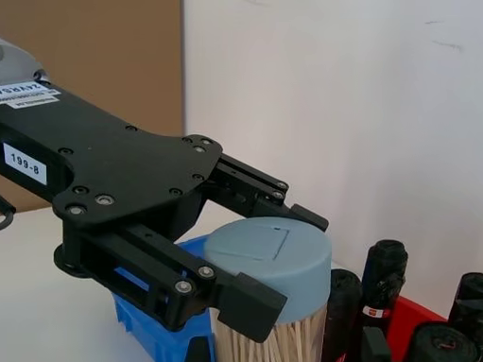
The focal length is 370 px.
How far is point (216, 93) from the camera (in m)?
0.77
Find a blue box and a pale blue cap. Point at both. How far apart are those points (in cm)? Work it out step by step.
Blue box: pixel (166, 345), depth ~ 35.9 cm
Pale blue cap: pixel (284, 252), depth ~ 13.8 cm
Difference across the image ~ 15.2 cm
Depth difference = 35.9 - 13.8 = 22.1 cm
Distance = sqrt(difference across the image**2 + depth difference**2) = sqrt(15.2**2 + 22.1**2) = 26.8 cm
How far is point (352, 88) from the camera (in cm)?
53.8
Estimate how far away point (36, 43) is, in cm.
63.1
